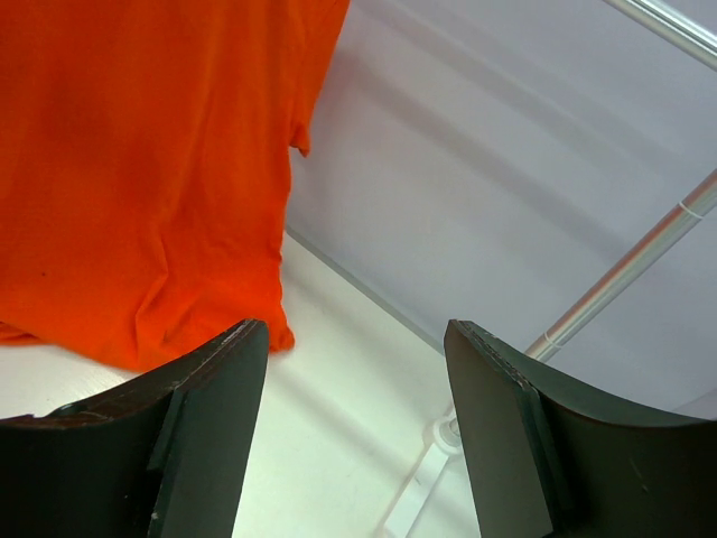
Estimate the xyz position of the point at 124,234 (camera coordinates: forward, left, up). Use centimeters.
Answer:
(54.4, 28.5, 4.0)

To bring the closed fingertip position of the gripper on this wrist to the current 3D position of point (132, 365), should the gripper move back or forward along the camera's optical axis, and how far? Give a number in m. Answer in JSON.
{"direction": "forward", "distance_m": 0.361}

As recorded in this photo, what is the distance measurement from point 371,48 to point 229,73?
20.6 cm

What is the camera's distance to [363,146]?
0.676 meters

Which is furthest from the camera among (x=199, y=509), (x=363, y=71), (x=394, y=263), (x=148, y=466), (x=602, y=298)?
(x=394, y=263)

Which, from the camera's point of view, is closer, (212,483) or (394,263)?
(212,483)

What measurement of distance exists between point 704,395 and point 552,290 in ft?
0.819

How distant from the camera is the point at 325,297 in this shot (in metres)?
0.722

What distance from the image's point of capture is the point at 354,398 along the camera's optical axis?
619 millimetres

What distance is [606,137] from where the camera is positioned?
521 millimetres

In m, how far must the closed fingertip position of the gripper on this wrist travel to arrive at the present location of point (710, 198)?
0.350

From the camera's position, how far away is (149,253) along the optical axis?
0.564 meters

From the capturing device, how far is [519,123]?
1.834 ft

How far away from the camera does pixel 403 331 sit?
749 millimetres

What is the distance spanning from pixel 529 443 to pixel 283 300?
0.621 metres

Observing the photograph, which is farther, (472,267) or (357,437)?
(472,267)

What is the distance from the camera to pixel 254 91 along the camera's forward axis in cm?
53.1

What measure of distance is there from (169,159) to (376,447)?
1.475ft

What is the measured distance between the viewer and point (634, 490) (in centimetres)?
5.3

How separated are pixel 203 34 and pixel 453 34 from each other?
0.977 ft

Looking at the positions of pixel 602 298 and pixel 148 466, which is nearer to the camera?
pixel 148 466

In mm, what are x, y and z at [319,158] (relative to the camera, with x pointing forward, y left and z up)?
(723, 57, 178)

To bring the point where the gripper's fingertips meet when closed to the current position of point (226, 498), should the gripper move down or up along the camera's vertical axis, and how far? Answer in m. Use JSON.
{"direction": "down", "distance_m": 0.036}

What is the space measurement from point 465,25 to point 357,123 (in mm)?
200

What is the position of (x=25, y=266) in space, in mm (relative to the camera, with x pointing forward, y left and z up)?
(493, 373, 1)

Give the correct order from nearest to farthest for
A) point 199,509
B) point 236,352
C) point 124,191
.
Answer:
point 199,509
point 236,352
point 124,191

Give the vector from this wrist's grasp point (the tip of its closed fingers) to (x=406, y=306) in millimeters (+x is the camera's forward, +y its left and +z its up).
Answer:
(634, -91, -49)
